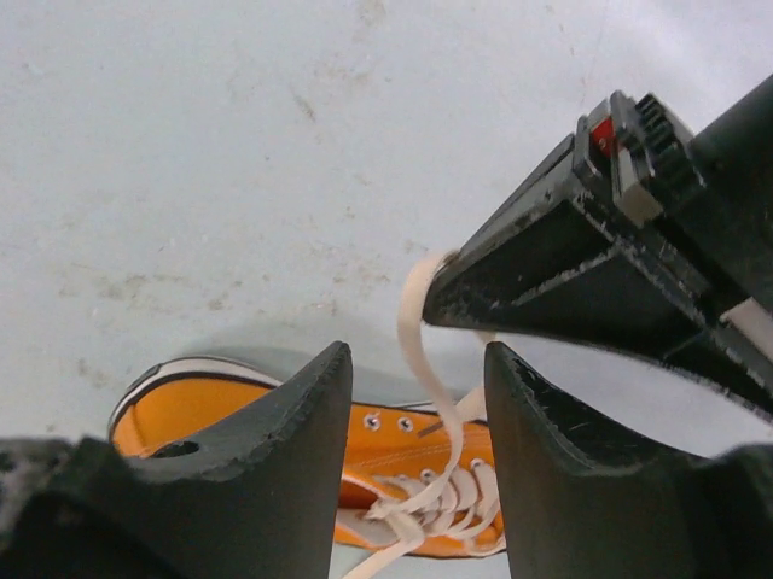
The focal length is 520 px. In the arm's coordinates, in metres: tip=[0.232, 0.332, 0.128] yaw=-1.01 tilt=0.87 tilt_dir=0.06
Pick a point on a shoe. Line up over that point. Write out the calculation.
Shoe: pixel (418, 493)
Spot straight below the gripper: (296, 296)
Offset right in the picture: about 0.033 m
Offset up in the picture: about -0.085 m
Picture right, in the arm's axes = (cos(yaw), sin(yaw)) = (cos(-1.01), sin(-1.01)) = (0.532, -0.847)
Picture up, in the arm's axes = (-sin(yaw), cos(yaw)) = (0.847, 0.532)
Move = offset right * picture right + offset up * picture up = 0.033 * (0.532, -0.847) + (-0.085) * (0.847, 0.532) = (-0.054, -0.073) m
Target = tip + move = (0.232, 0.332) + (-0.054, -0.073) = (0.178, 0.259) m
Length of the move = sqrt((-0.054)^2 + (-0.073)^2) = 0.091 m
Lined up before the move (within 0.02 m)? 0.091 >= 0.02, so no
